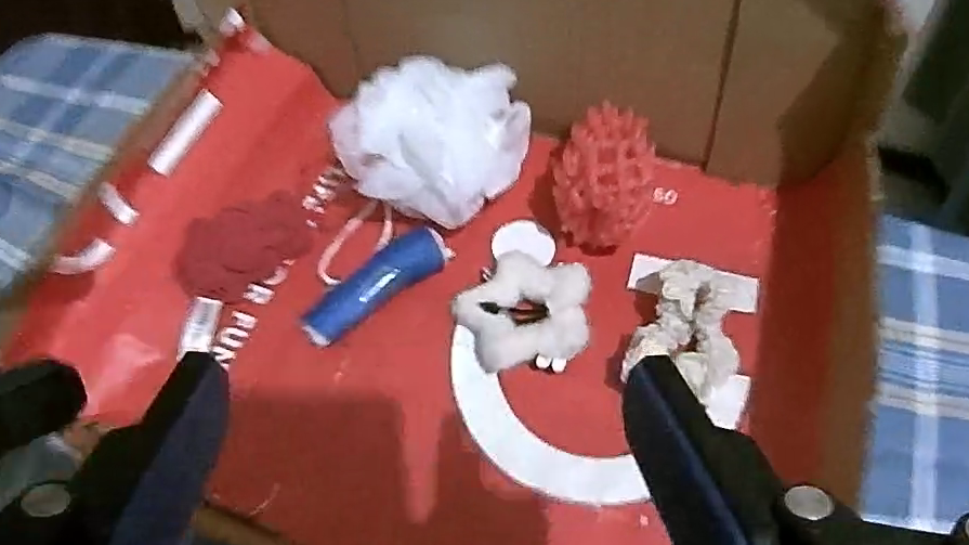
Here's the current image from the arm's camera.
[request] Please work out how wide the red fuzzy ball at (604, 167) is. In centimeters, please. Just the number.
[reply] 4.8
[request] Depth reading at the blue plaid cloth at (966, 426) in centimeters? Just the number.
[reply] 22.6
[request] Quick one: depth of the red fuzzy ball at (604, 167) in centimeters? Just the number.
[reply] 28.5
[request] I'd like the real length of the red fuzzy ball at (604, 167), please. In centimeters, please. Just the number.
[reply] 6.8
